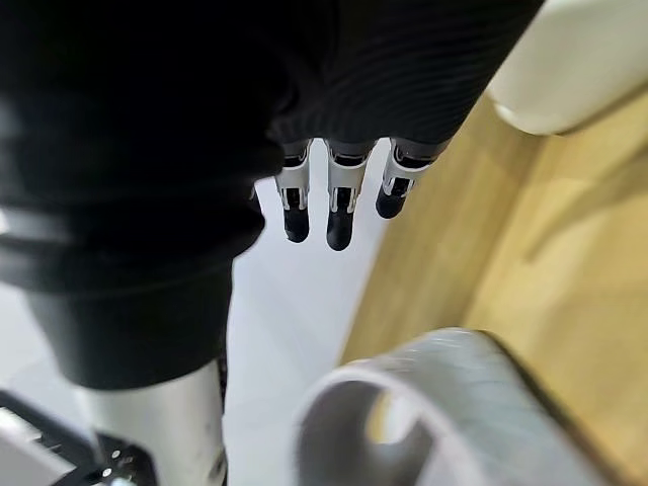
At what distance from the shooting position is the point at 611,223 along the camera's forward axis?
11.0cm

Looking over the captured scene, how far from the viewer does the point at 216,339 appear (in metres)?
0.06

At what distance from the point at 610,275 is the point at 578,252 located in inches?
1.45

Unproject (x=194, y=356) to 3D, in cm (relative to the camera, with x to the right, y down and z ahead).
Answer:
(-2.4, 2.0, 6.1)

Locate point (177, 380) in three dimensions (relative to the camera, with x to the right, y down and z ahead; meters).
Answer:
(-0.028, 0.025, 0.060)

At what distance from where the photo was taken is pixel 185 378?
61mm

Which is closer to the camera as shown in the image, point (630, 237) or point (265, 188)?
point (630, 237)

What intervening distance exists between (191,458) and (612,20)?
0.19 meters

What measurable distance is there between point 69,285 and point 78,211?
11 mm

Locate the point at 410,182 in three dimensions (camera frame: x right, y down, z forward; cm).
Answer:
(4.0, -3.1, 12.9)

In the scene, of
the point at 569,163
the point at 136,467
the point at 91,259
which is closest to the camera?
the point at 91,259

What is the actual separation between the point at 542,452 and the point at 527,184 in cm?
14.7

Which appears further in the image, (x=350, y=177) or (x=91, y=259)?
(x=350, y=177)

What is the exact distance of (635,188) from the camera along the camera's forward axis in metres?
0.10

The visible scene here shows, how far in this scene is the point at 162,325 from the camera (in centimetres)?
5.3

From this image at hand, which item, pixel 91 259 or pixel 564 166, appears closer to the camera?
pixel 91 259

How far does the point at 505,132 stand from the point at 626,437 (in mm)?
166

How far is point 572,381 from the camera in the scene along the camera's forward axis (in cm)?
10.4

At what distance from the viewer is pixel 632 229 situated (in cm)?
10.0

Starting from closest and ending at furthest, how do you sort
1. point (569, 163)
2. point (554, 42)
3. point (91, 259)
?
1. point (91, 259)
2. point (554, 42)
3. point (569, 163)

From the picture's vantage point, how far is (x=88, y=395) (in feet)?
0.18

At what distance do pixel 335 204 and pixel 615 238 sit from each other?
4.09 inches

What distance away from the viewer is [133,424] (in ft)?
0.20
